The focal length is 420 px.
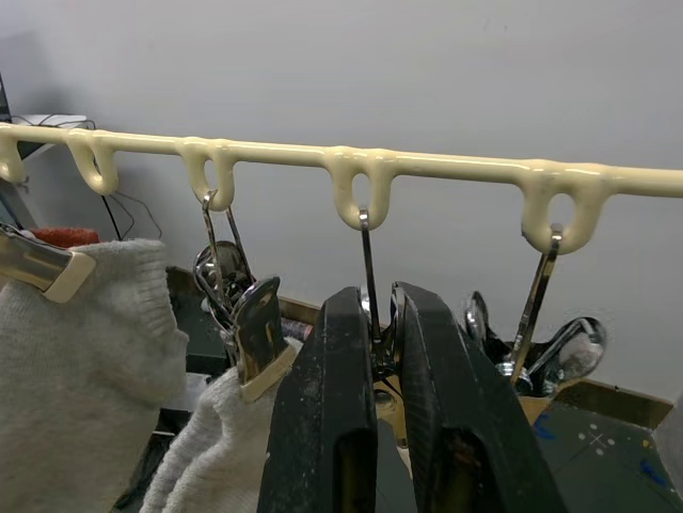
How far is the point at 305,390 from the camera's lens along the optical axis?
6.7 cm

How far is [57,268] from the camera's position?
0.160 meters

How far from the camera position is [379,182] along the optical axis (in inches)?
4.80

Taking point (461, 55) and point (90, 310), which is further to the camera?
point (461, 55)

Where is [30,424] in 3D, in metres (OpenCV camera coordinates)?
(-0.130, 0.071, 0.173)

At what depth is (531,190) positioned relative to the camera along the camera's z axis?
0.106 m

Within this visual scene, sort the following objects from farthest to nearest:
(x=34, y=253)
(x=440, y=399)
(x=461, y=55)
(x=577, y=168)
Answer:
(x=461, y=55), (x=34, y=253), (x=577, y=168), (x=440, y=399)

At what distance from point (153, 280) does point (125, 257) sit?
1.6cm

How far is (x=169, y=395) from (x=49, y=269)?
0.081 metres

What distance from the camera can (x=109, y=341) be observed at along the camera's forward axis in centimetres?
18.7

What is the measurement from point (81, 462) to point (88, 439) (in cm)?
1.2

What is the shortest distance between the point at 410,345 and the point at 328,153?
0.064 meters

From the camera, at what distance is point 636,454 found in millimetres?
854

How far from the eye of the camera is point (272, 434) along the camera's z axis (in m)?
0.064

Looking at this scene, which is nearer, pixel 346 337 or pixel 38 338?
pixel 346 337

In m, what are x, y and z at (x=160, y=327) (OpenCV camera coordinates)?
(-0.085, 0.035, 0.195)

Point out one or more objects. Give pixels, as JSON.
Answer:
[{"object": "metal clip", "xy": [369, 257]}]

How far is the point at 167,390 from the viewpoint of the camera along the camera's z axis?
0.200m
